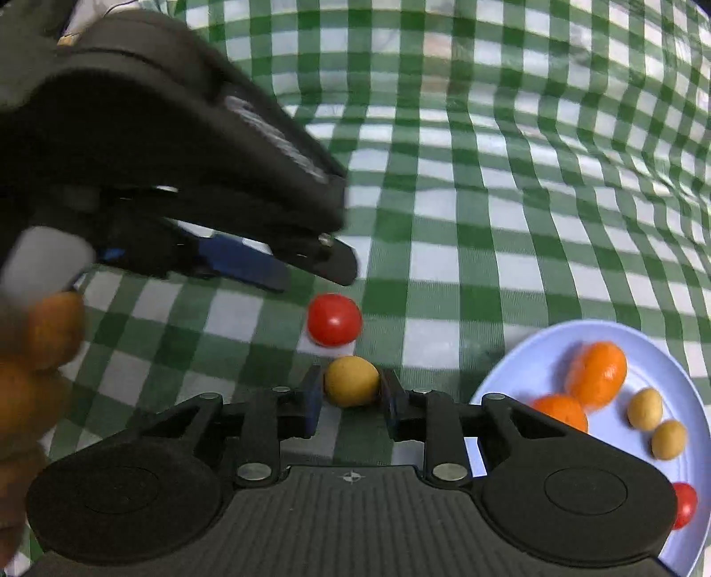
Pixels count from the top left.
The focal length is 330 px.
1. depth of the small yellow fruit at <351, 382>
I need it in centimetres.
13.6 centimetres.
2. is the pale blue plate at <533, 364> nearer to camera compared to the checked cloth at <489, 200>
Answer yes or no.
Yes.
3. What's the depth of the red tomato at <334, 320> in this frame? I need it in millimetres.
181 millimetres.
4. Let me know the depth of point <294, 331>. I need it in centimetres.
19.9 centimetres.
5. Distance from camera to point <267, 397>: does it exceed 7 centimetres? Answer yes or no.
Yes.
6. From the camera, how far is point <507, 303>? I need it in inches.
7.9 inches.
